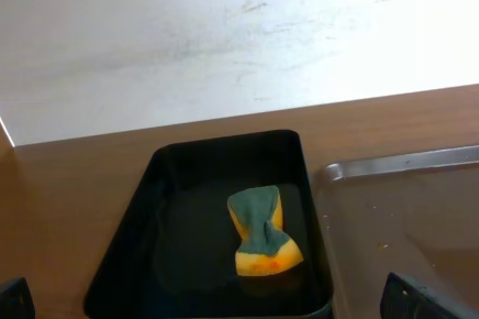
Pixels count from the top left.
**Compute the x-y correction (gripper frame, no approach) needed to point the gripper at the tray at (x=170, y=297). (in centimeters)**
The in-plane displacement from the gripper axis to the tray at (x=170, y=297) amounts to 3.3 centimeters left and 16.4 centimeters down.

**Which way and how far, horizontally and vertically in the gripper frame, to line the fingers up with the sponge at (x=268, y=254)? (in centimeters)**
To center the sponge at (x=268, y=254) on the tool axis, the gripper moves 5.0 centimeters right and 12.4 centimeters down.

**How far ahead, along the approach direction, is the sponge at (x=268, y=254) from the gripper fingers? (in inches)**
The approach depth from the fingertips to the sponge at (x=268, y=254) is about 6.6 inches.

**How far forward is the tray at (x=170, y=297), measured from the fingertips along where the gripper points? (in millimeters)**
The fingertips would come level with the tray at (x=170, y=297) after a forward move of 157 millimeters.

